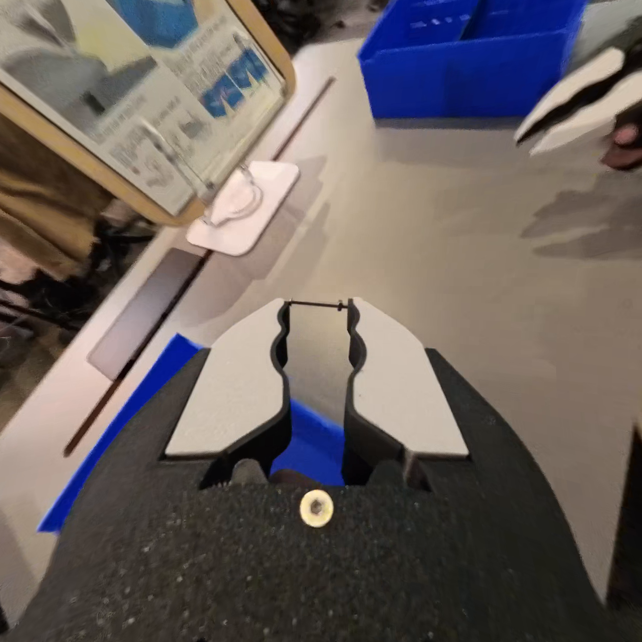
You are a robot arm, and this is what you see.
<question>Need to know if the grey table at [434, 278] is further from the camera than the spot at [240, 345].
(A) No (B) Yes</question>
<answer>(B)</answer>
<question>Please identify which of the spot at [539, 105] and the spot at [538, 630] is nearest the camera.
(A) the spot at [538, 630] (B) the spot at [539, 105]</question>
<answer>(A)</answer>
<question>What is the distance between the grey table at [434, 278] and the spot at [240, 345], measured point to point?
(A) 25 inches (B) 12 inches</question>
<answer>(B)</answer>
